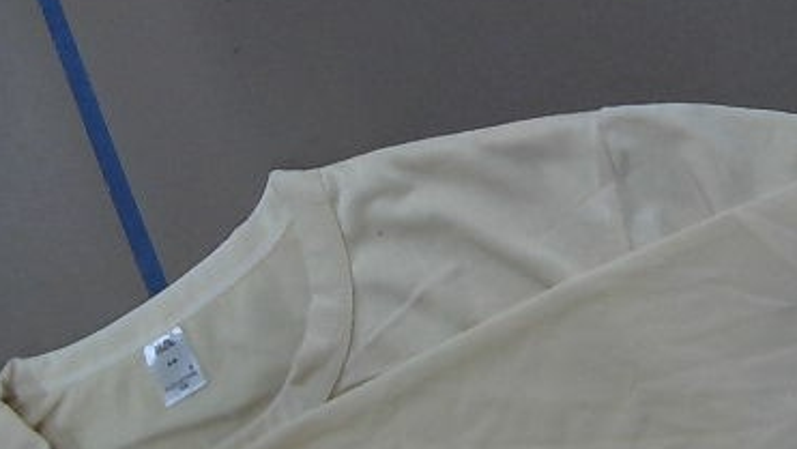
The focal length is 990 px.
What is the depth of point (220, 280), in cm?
39.2
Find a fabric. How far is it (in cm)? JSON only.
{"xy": [645, 327], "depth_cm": 33.2}
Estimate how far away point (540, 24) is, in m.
0.357
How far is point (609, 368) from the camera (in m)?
0.337
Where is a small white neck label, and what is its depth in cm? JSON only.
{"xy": [168, 355], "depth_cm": 39.7}
